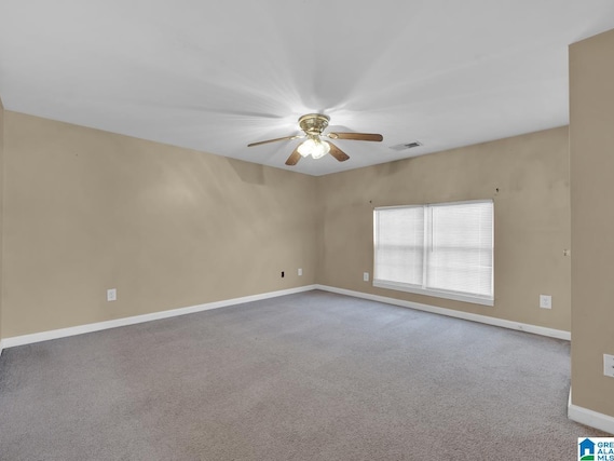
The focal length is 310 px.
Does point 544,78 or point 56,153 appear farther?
point 56,153

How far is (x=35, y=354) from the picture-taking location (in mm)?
2605

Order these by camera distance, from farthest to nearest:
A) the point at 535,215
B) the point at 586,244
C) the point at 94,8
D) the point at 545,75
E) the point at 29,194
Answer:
1. the point at 535,215
2. the point at 29,194
3. the point at 545,75
4. the point at 586,244
5. the point at 94,8

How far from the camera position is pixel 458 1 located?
1563 millimetres

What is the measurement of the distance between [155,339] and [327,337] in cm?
176

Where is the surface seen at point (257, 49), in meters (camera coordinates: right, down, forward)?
(-0.32, -1.14, 1.91)

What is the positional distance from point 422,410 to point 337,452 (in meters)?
0.68

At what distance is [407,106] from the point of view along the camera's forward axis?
2781 millimetres

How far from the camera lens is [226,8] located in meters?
1.57

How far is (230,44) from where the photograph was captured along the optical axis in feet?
6.10

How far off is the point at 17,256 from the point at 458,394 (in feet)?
13.0

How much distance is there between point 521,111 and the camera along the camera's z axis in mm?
2939

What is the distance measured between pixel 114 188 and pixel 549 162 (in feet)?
15.8

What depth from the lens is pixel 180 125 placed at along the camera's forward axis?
3.20 m

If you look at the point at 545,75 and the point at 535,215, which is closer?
the point at 545,75

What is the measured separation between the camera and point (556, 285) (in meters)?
3.35

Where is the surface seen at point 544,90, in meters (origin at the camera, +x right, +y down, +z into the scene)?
(1.88, -1.12, 2.52)

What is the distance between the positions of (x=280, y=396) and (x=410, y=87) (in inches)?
97.3

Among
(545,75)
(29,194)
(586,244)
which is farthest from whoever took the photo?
(29,194)

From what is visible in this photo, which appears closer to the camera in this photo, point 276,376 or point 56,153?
point 276,376

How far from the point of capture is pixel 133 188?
357 centimetres

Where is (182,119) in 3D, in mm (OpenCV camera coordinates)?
(-1252, -1116, 3017)

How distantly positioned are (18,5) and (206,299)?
3.45 metres
